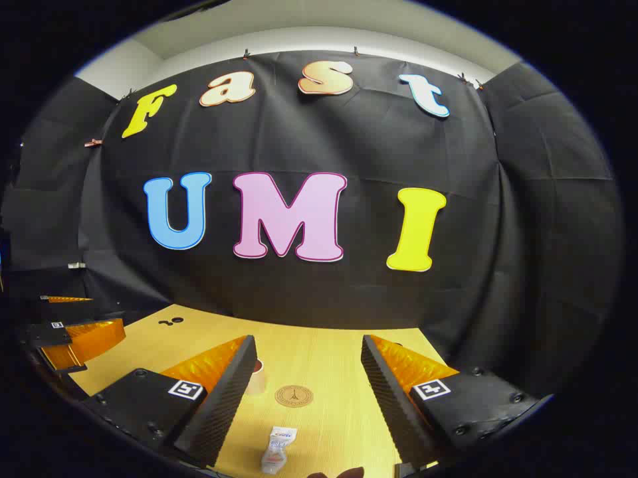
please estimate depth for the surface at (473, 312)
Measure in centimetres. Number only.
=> 68.5
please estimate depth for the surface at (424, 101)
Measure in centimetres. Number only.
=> 56.0
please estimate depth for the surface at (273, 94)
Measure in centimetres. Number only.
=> 57.2
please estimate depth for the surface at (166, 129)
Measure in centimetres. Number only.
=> 57.6
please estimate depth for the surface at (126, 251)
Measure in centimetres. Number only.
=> 68.2
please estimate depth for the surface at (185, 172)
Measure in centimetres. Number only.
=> 62.0
